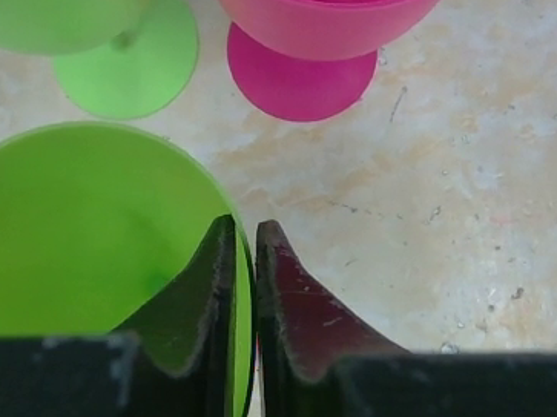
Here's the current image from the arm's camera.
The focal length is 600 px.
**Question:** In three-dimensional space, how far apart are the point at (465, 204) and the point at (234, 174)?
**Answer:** about 4.4 inches

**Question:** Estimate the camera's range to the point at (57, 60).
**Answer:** about 11.4 inches

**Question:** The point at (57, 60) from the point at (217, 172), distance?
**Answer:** about 3.9 inches

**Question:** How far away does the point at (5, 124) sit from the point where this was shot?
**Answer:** about 11.4 inches

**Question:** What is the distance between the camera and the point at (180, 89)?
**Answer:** about 11.4 inches

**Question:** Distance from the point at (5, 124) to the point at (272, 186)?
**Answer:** about 5.4 inches

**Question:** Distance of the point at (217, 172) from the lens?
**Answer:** about 11.5 inches

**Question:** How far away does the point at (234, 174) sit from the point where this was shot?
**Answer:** about 11.5 inches

